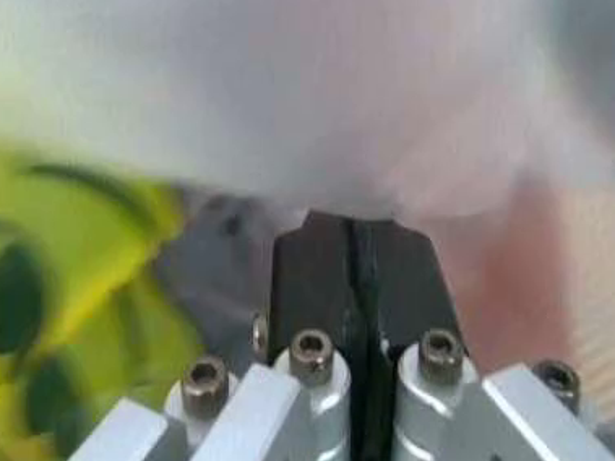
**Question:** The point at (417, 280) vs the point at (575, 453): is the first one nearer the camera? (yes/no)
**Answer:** No.

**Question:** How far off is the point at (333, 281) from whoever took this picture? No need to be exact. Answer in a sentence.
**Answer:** It's roughly 11 centimetres from the lens.

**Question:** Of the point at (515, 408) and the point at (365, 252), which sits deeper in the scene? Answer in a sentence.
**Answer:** That's the point at (365, 252).

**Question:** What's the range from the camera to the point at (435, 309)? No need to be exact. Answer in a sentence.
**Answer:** That's 11 centimetres.

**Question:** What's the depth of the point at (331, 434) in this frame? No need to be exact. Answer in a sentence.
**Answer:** That's 9 centimetres.

